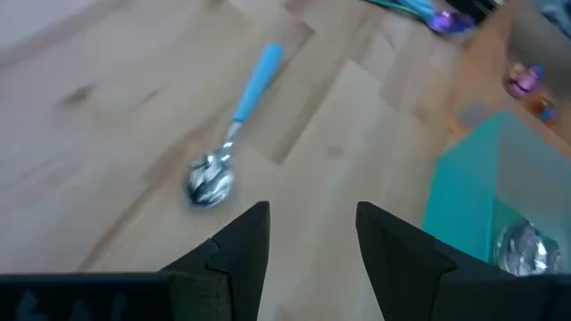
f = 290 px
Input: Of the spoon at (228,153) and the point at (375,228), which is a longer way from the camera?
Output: The spoon at (228,153)
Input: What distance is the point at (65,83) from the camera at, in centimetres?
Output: 17.5 cm
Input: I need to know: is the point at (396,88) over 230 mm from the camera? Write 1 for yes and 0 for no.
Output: 1
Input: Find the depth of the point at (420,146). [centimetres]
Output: 28.2 cm
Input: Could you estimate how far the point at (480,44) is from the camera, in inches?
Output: 14.8 in
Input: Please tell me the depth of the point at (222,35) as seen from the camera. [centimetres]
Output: 24.0 cm
